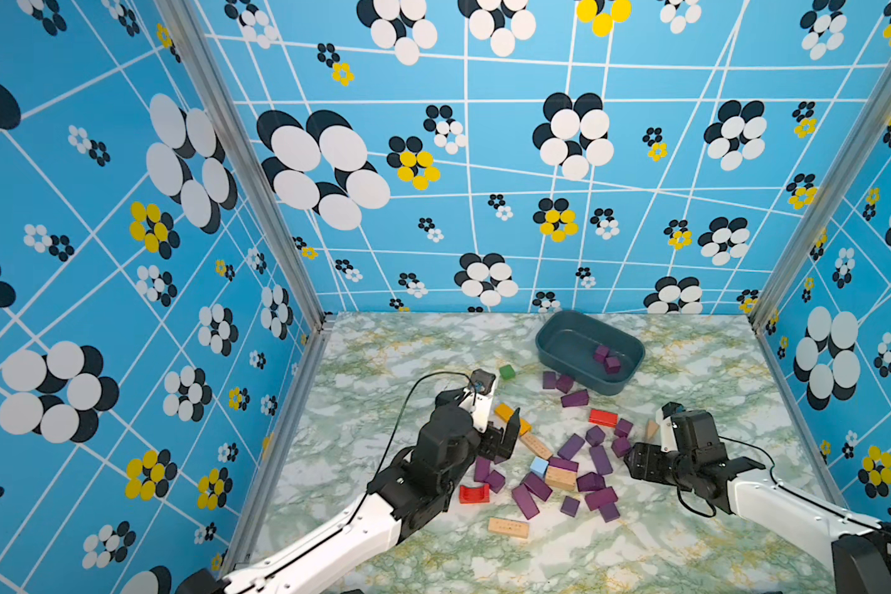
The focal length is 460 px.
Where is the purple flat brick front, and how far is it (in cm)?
(594, 499), 91.7 cm
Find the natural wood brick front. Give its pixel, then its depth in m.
(501, 525), 0.871 m
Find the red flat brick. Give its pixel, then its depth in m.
(608, 419), 1.014 m
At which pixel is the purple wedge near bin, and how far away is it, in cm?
(580, 397), 107.1 cm
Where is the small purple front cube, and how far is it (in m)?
(569, 507), 0.899 m
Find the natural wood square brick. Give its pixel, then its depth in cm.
(556, 478), 91.8 cm
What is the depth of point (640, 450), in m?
0.837
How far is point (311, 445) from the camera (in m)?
0.999
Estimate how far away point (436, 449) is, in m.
0.566
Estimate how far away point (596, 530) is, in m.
0.879
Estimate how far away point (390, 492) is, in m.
0.572
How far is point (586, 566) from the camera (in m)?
0.836
